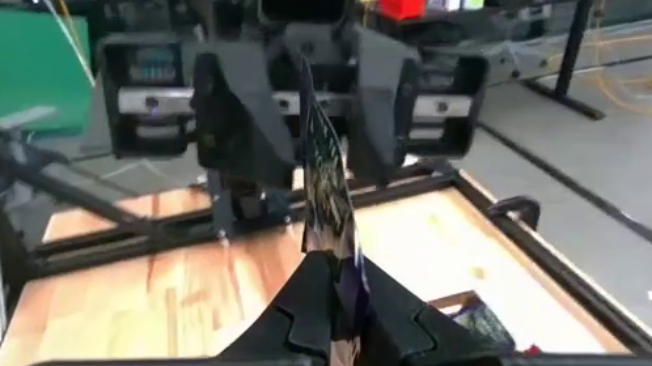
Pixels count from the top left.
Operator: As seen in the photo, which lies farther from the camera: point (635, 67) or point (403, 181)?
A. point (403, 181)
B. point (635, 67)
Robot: B. point (635, 67)
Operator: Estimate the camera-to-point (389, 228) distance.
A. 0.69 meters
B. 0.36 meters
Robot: A. 0.69 meters
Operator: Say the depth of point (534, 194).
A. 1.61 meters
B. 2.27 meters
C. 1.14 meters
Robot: B. 2.27 meters
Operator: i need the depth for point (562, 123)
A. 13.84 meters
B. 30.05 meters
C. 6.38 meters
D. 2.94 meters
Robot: D. 2.94 meters
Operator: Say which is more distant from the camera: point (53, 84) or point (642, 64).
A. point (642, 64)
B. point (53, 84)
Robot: A. point (642, 64)
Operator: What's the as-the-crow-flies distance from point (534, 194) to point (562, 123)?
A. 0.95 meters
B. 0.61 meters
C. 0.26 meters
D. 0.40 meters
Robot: A. 0.95 meters
